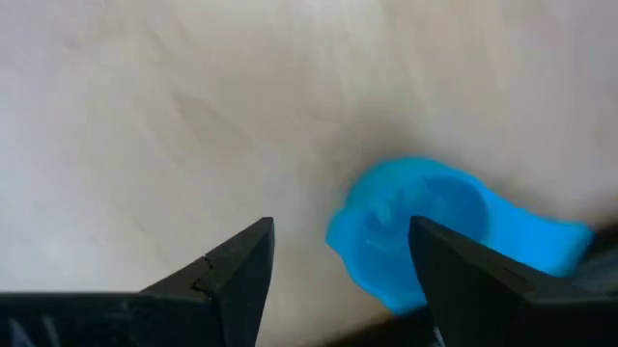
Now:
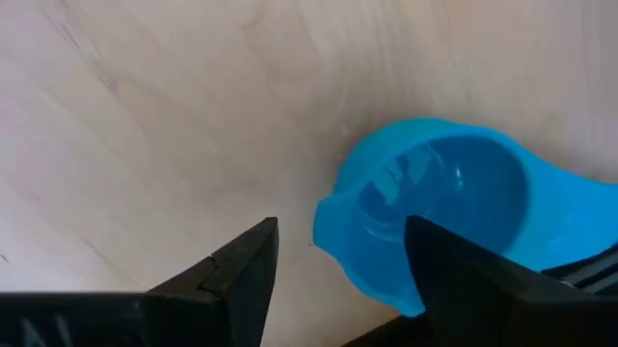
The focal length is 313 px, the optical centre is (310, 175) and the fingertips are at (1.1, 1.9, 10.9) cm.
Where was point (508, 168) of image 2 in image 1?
[476, 203]
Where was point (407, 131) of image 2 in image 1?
[409, 166]
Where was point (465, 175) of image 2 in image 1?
[446, 206]
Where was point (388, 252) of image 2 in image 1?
[381, 260]
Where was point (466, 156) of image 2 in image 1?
[447, 191]
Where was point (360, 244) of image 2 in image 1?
[364, 249]
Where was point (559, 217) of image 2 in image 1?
[510, 243]
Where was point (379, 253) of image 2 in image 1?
[375, 259]
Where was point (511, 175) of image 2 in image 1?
[477, 209]
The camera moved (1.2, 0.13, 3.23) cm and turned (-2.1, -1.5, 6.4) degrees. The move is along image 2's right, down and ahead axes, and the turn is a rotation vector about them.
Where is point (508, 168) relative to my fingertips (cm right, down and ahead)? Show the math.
Match in image 1: (476, 203)
Lens distortion: small
Without the rotation = (476, 203) rotated by (2.1, 1.5, -6.4) degrees = (488, 172)
Disparity in x = 488 - 508 = -20 px
Pixels from centre = 488 - 310 = 178 px
Depth = (focal length × move right - pixels from centre × move ahead) / disparity = (313 × 1.2 - 178 × 3.23) / (-20) = (375.6 - 574.94) / (-20) = -199.34 / (-20) = 10.0 cm
Right of the camera = (x - centre x) × depth / focal length = (508 - 310) × 10.0 / 313 = 6.3 cm
Down from the camera = (y - centre y) × depth / focal length = (168 - 175) × 10.0 / 313 = -0.2 cm
Offset = (right, down, depth) - fingertips = (6.3, -0.2, 10.0) - (1.1, 1.9, 10.9) = (5.2, -2.1, -0.9) cm
Would the fingertips close on that exact spot? no
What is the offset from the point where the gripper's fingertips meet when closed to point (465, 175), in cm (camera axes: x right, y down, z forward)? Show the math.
Match in image 1: (446, 206)
Lens distortion: small
Without the rotation = (446, 206) rotated by (2.1, 1.5, -6.4) degrees = (458, 179)
Disparity in x = 458 - 465 = -7 px, too small to triangulate
Depth ≈ 11.7 cm
Right of the camera = (x - centre x) × depth / focal length = (465 - 310) × 11.7 / 313 = 5.8 cm
Down from the camera = (y - centre y) × depth / focal length = (175 - 175) × 11.7 / 313 = 0.0 cm
Offset = (right, down, depth) - fingertips = (5.8, 0.0, 11.7) - (1.1, 1.9, 10.9) = (4.7, -1.9, 0.8) cm
Would the fingertips close on that exact spot? maybe
